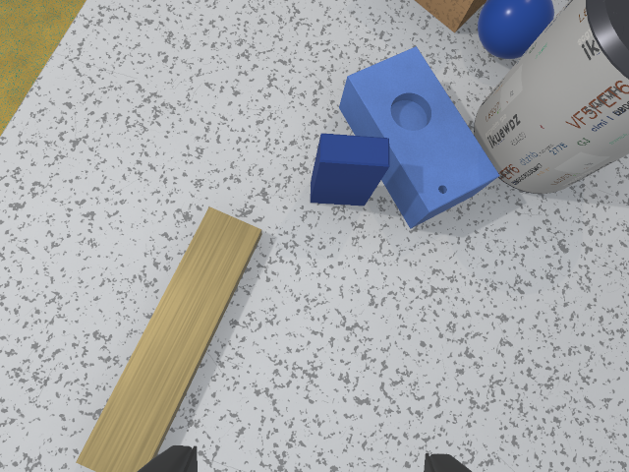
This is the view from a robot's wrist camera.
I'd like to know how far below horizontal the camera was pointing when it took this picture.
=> 75 deg.
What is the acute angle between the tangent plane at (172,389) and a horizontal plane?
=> 0 deg.
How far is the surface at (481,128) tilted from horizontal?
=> 90 deg.
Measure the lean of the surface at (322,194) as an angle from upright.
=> 0 deg.
